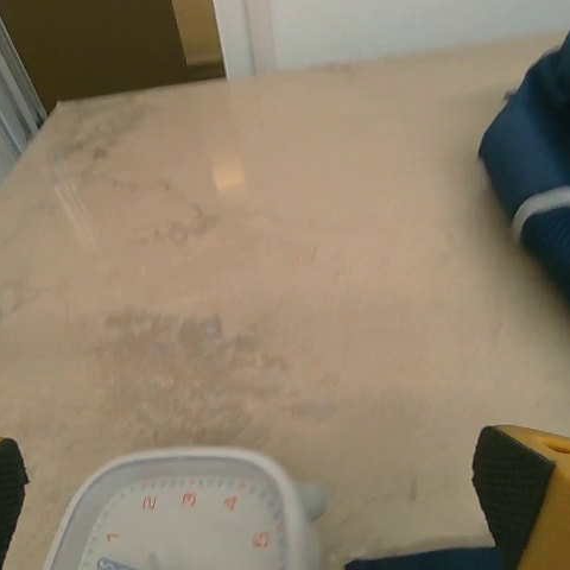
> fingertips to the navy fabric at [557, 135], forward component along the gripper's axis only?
20.1 cm.
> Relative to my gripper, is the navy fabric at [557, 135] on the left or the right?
Right, no doubt.
